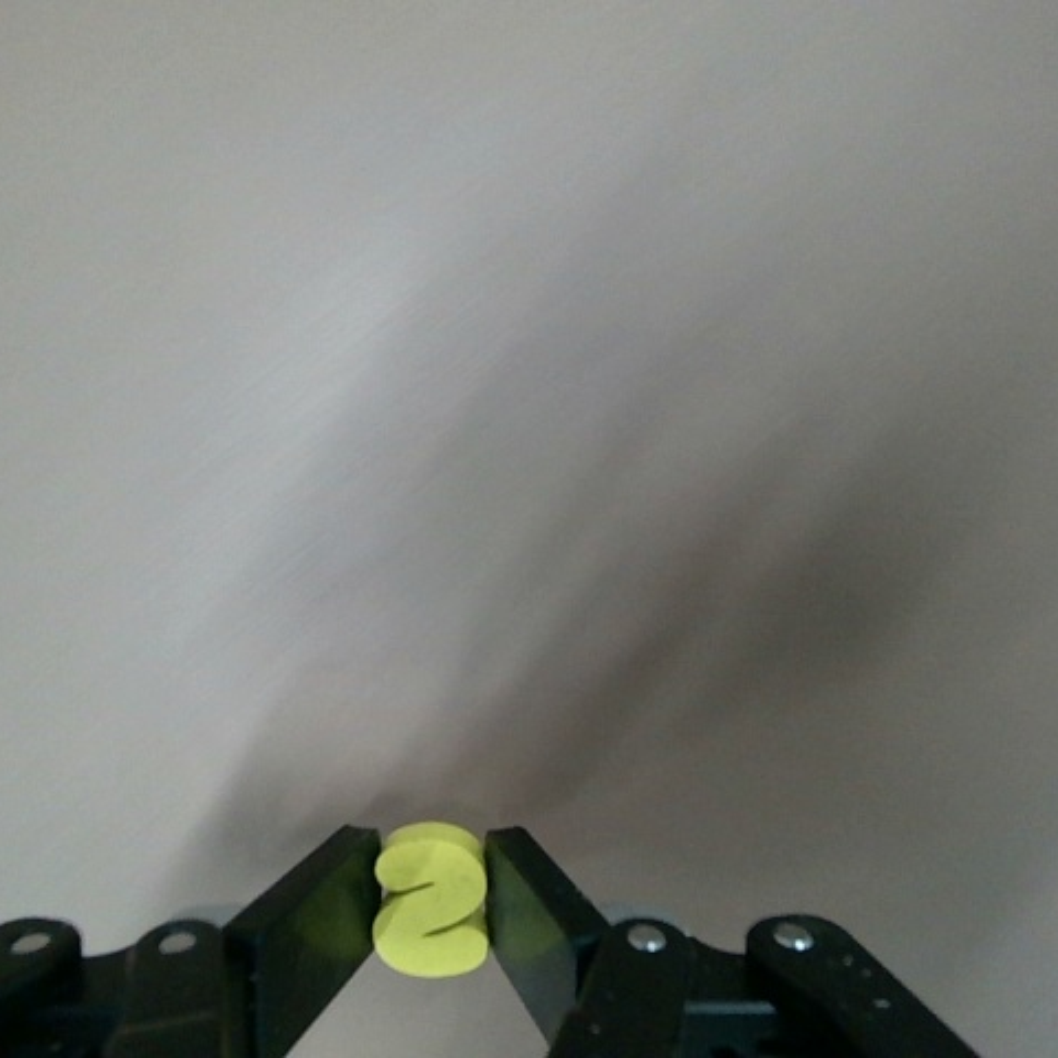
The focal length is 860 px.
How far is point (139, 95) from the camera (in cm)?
16.1
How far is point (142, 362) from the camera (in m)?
0.165
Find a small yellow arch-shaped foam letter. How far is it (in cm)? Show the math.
Location: (430, 935)
Endpoints: (430, 823), (430, 977)
Size in pixels = 977 − 823 = 154 px
Real size ≈ 2.5 cm
Depth = focal length × real size ÷ size in pixels = 860 × 2.5 ÷ 154 = 14.0 cm
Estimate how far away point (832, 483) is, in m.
0.163
